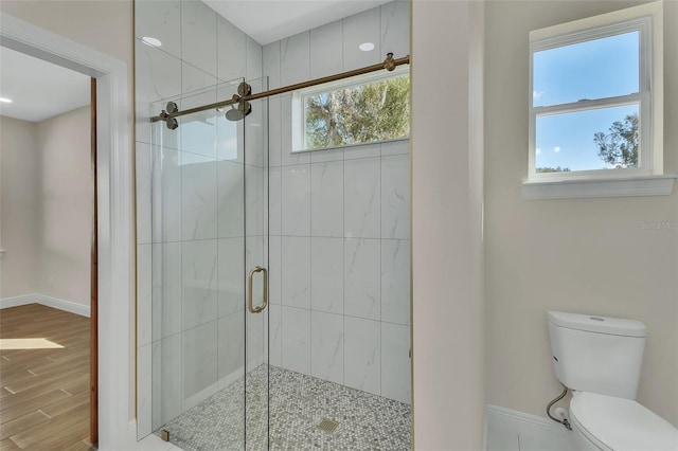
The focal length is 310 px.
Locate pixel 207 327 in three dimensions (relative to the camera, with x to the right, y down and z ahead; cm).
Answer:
(-73, 57, 170)

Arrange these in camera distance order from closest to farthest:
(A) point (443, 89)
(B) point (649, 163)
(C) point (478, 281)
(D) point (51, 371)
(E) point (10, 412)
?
1. (A) point (443, 89)
2. (C) point (478, 281)
3. (B) point (649, 163)
4. (E) point (10, 412)
5. (D) point (51, 371)

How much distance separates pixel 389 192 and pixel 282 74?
1.42m

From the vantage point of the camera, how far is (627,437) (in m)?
1.22

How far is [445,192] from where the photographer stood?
3.13 ft

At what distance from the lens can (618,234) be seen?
5.45ft

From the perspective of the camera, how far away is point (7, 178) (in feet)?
14.3

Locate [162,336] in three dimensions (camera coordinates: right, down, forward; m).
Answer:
(-1.04, 0.65, 1.81)

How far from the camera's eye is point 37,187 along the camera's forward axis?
4.59 metres

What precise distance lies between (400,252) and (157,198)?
1588mm

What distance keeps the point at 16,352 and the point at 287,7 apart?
12.9 feet

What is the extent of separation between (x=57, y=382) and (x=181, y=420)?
4.70ft

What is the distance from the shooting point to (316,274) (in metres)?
2.47

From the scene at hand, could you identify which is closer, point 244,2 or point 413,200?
point 413,200

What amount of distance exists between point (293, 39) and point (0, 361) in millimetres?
3799

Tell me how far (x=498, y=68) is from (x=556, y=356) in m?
1.74

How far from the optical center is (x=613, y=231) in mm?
1670

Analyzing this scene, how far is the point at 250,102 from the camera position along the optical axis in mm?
1568

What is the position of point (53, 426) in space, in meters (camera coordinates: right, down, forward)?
(-1.73, 1.22, 1.86)

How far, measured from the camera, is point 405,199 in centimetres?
213

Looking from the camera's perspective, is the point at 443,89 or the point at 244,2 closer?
the point at 443,89

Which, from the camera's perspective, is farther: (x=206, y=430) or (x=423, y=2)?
(x=206, y=430)

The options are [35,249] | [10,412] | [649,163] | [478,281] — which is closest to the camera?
[478,281]
